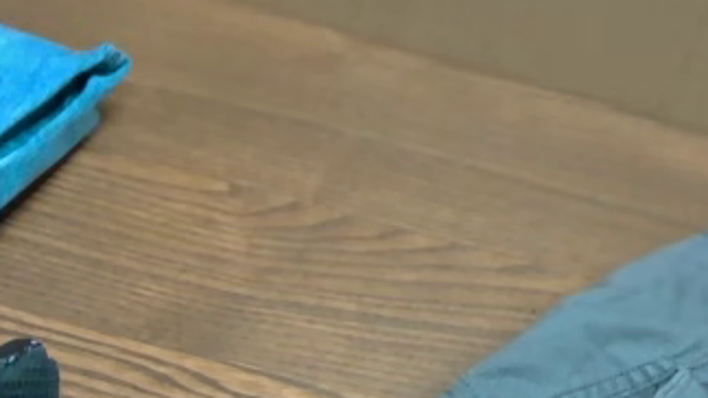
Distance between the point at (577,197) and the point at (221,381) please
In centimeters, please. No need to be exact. 28cm
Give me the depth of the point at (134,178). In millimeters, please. Roughly 392mm from the viewpoint.
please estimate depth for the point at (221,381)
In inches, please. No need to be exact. The camera is 12in from the point at (221,381).
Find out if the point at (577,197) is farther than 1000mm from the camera nope
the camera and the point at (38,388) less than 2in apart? nope
